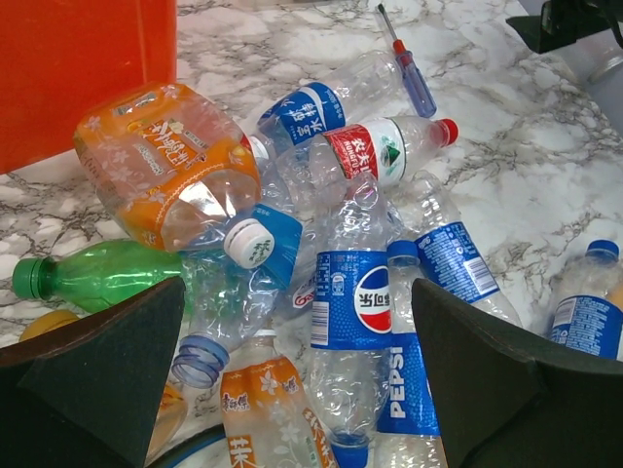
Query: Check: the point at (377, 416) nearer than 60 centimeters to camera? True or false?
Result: True
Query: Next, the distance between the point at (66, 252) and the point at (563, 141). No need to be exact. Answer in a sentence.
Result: The straight-line distance between the point at (66, 252) and the point at (563, 141) is 64 centimeters.
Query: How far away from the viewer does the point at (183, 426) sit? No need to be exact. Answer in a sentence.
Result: From the lens, the point at (183, 426) is about 29 centimeters away.
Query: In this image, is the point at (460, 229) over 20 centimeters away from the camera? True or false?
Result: True
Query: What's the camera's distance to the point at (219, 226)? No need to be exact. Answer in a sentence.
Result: The camera is separated from the point at (219, 226) by 26 centimeters.
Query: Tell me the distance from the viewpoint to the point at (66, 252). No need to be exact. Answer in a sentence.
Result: The distance between the lens and the point at (66, 252) is 32 centimeters.
